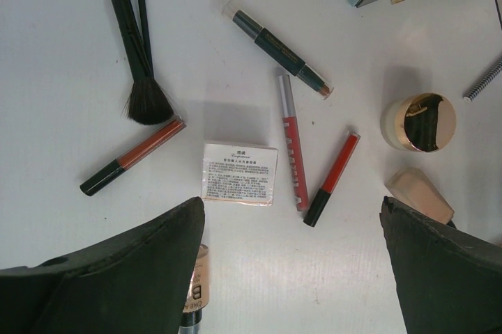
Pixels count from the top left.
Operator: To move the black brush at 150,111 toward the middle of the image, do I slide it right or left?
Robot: Right
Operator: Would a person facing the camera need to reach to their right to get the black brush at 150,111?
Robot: Yes
